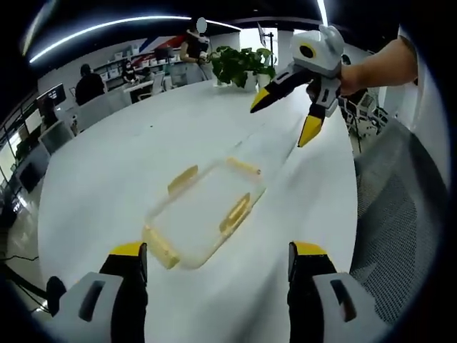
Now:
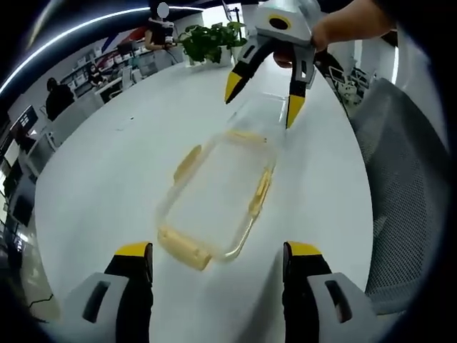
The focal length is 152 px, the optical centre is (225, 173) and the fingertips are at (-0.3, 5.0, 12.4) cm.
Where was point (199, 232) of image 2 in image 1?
[175, 237]
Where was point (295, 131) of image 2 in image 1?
[291, 168]
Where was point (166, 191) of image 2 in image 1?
[158, 199]
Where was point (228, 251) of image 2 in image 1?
[194, 259]
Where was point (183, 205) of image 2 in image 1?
[170, 213]
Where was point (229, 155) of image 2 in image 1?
[223, 179]
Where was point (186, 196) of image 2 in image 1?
[175, 207]
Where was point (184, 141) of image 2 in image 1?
[188, 158]
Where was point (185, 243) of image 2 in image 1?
[160, 242]
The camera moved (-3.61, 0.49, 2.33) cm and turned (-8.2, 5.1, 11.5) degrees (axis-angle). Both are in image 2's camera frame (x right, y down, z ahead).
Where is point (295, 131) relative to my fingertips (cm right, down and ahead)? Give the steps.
In image 1: (291, 168)
Lens distortion: too large to triangulate
Estimated depth ≈ 25.6 cm
Right of the camera ≈ 13.3 cm
Down from the camera ≈ -8.0 cm
From the fingertips = (right, down, depth) - fingertips = (13.3, -8.0, 25.6) - (-0.3, 5.0, 12.4) = (13.6, -13.0, 13.2) cm
Would the fingertips close on that exact spot? no
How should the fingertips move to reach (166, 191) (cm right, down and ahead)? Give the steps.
In image 1: (158, 199)
Lens distortion: too large to triangulate
Estimated depth ≈ 20.1 cm
Right of the camera ≈ -8.3 cm
Down from the camera ≈ 2.6 cm
From the fingertips = (right, down, depth) - fingertips = (-8.3, 2.6, 20.1) - (-0.3, 5.0, 12.4) = (-8.0, -2.4, 7.7) cm
Would the fingertips close on that exact spot? no
